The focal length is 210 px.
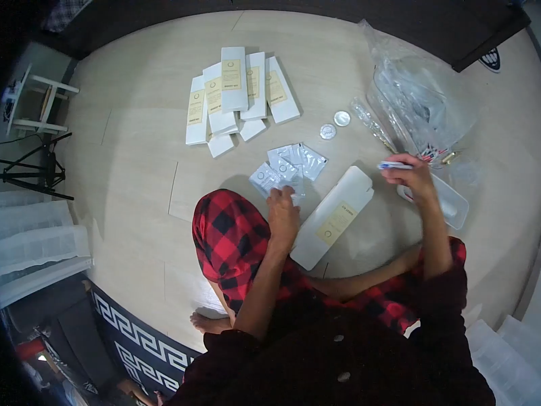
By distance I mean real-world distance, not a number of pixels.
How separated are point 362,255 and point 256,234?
26.6 centimetres

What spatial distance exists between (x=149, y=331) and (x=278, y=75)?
38.69 inches

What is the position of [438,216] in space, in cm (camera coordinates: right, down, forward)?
(27.0, 2.2, 25.6)

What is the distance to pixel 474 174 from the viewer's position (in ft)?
1.163

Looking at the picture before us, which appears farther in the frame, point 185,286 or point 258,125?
point 185,286

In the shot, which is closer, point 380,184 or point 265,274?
point 265,274

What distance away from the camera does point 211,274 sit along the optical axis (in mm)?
412

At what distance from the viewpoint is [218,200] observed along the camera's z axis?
1.392ft

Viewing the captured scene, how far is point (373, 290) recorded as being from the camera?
380 millimetres

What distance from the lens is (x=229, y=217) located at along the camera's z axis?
41.4 centimetres

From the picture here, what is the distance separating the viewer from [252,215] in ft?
1.495

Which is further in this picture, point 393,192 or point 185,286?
point 185,286

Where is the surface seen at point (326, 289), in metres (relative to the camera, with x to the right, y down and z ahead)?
(0.118, 0.190, 0.415)

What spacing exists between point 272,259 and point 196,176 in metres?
0.306

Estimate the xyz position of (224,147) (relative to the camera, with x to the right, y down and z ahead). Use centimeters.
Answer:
(-11.5, -13.4, 48.3)

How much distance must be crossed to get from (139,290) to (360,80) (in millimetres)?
953

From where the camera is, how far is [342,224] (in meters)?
0.442

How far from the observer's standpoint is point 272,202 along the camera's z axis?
1.417ft

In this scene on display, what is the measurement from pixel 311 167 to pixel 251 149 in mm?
152

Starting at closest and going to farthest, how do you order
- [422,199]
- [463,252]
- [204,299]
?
[422,199] < [463,252] < [204,299]

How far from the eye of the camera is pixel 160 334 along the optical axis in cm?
59.8

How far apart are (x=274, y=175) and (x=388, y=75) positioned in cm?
35.0

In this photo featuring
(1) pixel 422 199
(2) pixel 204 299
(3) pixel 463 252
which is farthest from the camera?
(2) pixel 204 299
